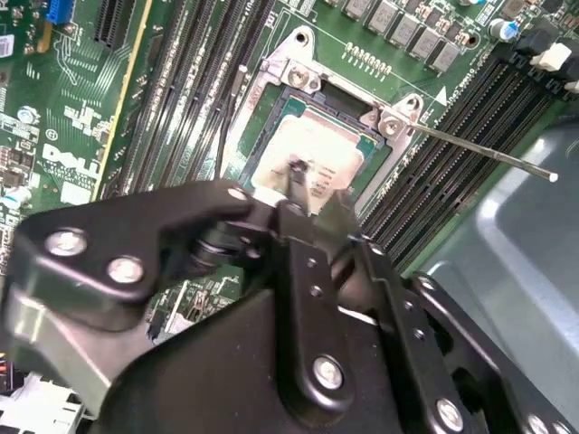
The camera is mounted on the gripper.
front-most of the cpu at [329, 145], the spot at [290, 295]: The spot at [290, 295]
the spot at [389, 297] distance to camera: 9.8 cm
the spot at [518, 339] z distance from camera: 14.0 cm
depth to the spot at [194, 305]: 22.0 cm
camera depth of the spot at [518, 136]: 16.4 cm
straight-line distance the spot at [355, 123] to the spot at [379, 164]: 2.6 cm
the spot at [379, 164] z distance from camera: 17.3 cm
